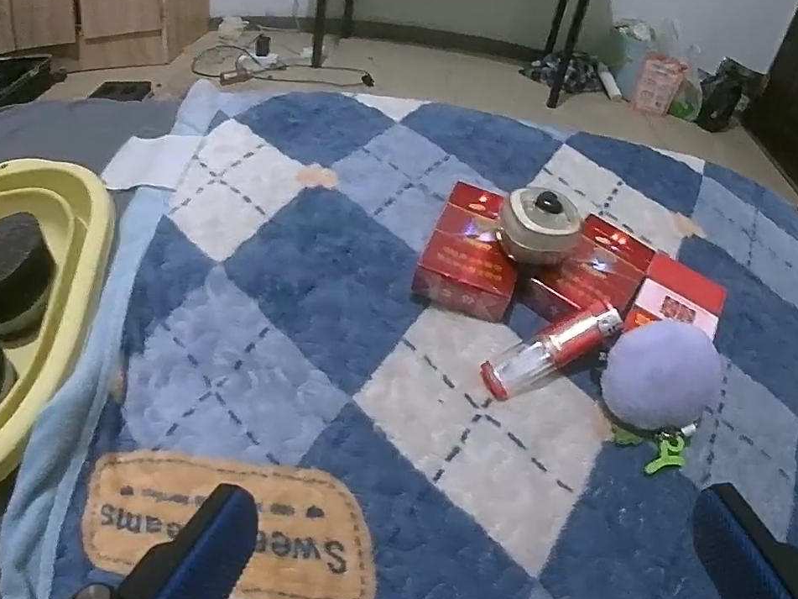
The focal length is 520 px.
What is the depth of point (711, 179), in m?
0.43
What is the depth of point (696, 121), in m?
1.80
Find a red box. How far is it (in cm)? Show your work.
Position in the image: (466, 270)
Edges: (432, 235), (515, 266)
Size in pixels = √((515 - 432)² + (266 - 235)²) = 89 px
Real size ≈ 5.0 cm
Distance from the camera = focal length × real size / size in pixels = 520 × 5.0 / 89 = 29.2 cm
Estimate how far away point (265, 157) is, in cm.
33.1
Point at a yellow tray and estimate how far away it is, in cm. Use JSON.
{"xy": [69, 218], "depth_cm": 24.4}
